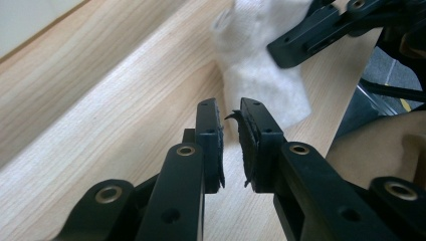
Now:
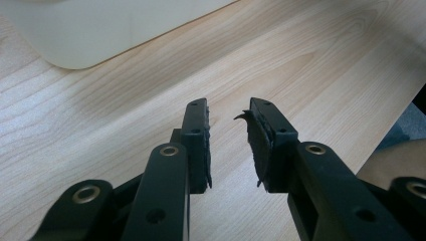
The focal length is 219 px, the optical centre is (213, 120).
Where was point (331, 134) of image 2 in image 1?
hidden
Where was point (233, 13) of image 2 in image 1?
[70, 34]
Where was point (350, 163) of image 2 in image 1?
hidden
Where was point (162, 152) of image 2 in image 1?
on the gripper
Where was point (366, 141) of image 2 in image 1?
hidden
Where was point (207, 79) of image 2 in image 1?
[36, 166]
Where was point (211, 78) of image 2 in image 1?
[44, 162]
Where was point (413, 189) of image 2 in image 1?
on the gripper
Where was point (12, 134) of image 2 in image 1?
out of view
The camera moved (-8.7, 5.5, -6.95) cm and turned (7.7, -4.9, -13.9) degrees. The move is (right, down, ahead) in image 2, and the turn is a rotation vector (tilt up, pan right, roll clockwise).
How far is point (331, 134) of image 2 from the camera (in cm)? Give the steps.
Same point in image 1: hidden, so can't triangulate
Depth by eye ≈ 22.0 cm
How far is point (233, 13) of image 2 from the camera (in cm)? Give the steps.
Same point in image 1: (70, 34)
Lens distortion: small
With the camera's turn undone = (70, 34) rotated by (-7.7, 4.9, 13.9) degrees = (120, 43)
Parallax in x = 120 - 233 = -113 px
Pixels from centre = 120 - 213 = -93 px
Depth = (focal length * move right - pixels from centre * move ahead) / parallax = (219 * (-8.7) - (-93) * (-6.95)) / (-113) = (-1905.3 - 646.35) / (-113) = -2551.65 / (-113) = 22.6 cm
